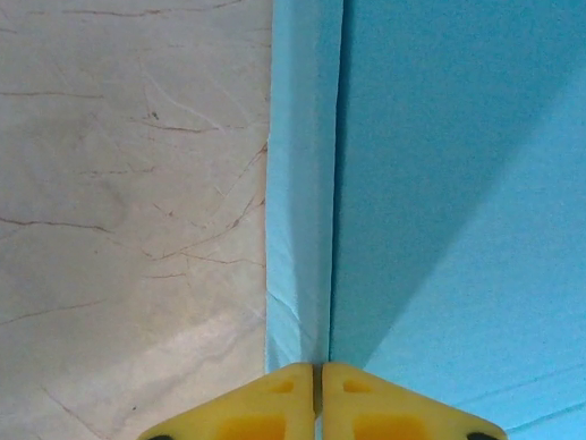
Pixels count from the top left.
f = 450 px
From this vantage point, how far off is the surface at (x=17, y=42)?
Approx. 8.1 cm
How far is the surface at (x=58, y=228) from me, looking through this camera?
Approx. 9.2 cm
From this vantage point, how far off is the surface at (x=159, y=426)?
Approx. 6.7 cm
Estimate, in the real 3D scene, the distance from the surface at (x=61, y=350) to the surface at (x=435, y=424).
Approx. 7.9 cm
